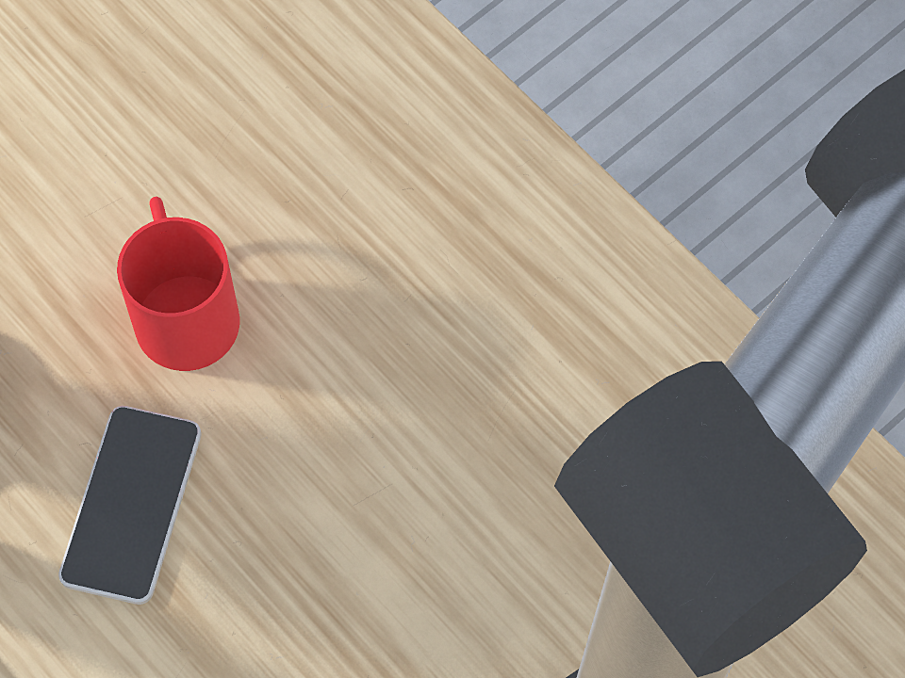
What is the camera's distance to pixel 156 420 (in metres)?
1.749

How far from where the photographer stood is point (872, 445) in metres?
1.746

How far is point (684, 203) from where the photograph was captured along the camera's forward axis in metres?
2.675

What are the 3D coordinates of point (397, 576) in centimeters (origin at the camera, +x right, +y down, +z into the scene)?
(-3.9, 16.9, 170.8)

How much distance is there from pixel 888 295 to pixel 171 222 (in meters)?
0.668

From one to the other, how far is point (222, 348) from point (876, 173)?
63.9 cm

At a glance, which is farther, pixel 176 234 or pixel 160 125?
pixel 160 125

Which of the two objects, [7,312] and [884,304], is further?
[7,312]

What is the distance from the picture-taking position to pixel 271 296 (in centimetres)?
179.8

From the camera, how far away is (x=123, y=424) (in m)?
1.748

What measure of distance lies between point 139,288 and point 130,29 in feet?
0.794

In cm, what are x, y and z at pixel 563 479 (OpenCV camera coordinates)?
(5.3, 6.7, 114.1)

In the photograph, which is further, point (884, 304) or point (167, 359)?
point (167, 359)

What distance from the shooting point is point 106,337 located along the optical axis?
178.5 cm

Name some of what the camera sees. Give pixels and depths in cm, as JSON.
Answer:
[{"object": "phone", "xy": [130, 505], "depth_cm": 172.2}]

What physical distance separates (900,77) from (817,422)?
230 mm

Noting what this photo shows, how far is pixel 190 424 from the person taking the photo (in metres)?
1.748

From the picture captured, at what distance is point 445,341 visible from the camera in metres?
1.782
